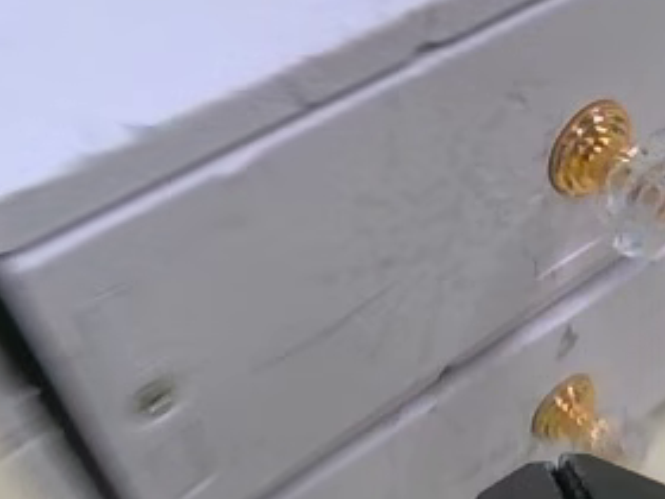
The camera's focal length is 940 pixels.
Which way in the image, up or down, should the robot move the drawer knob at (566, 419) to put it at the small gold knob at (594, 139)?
up
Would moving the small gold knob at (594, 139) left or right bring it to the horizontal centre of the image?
left
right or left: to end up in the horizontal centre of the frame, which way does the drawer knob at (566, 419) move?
left
